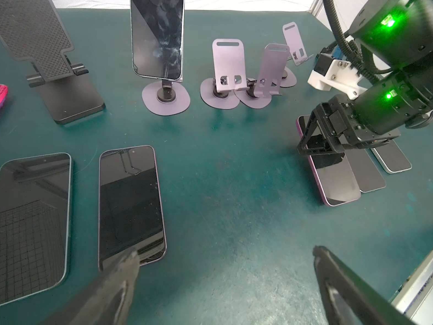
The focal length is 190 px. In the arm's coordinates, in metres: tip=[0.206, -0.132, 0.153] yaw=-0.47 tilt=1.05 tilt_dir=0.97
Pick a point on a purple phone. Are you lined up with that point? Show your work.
Purple phone: pixel (333, 178)
Where the gripper would land if lowered straight down: (196, 273)
Error right in the image ~ 0.217 m
Error up in the image ~ 0.123 m
Image right, in the arm's axes = (cos(yaw), sin(yaw)) = (cos(-0.47), sin(-0.47)) = (0.892, -0.453)
Image up, in the arm's axes = (-sin(yaw), cos(yaw)) = (0.453, 0.892)
Move = error right * image right + error up * image up = 0.217 * (0.892, -0.453) + 0.123 * (0.453, 0.892) = (0.249, 0.011) m
New position = tip + move = (0.206, -0.132) + (0.249, 0.011) = (0.455, -0.121) m
Distance to move = sqrt(0.249**2 + 0.011**2) = 0.249 m
Lined up (within 0.02 m)? 0.249 >= 0.02, so no
